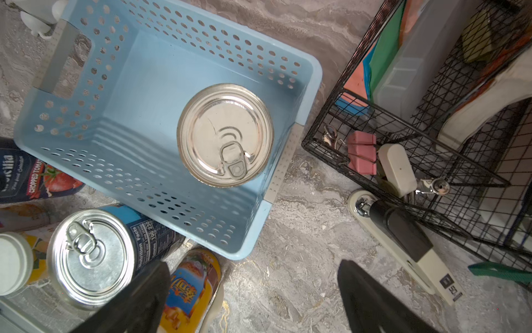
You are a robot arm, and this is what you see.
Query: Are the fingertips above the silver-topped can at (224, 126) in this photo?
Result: No.
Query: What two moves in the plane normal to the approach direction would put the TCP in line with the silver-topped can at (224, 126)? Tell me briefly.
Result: Jog 3.0 cm to the left and 4.1 cm up.
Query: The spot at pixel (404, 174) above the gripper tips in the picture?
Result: Yes.
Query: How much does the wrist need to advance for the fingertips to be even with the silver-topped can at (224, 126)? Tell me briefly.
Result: 10.3 cm in the pointing direction.
